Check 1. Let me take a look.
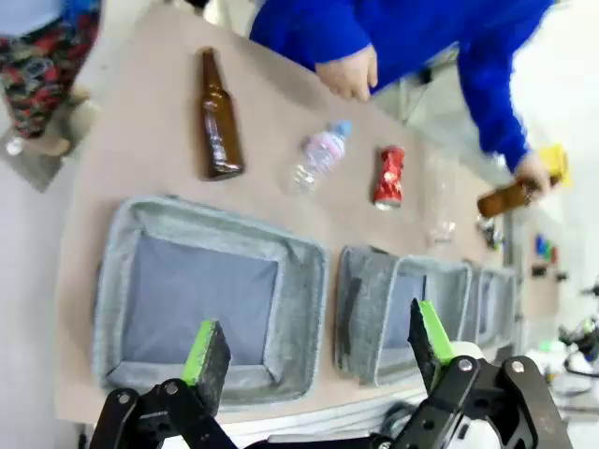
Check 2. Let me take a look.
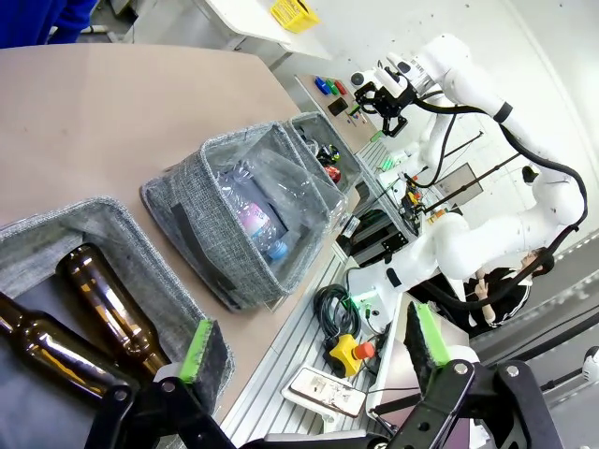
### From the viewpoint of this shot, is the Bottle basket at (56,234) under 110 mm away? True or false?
False

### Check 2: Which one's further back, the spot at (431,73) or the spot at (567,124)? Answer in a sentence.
The spot at (567,124) is the farther one.

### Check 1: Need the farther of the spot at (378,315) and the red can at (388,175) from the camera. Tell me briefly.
The red can at (388,175), I'd say.

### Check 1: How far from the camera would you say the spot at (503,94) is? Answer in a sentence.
I'd say 570 mm.

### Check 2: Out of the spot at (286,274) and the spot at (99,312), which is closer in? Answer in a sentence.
It looks like the spot at (99,312) is nearer.

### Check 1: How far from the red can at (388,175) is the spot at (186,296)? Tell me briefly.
Roughly 429 mm.

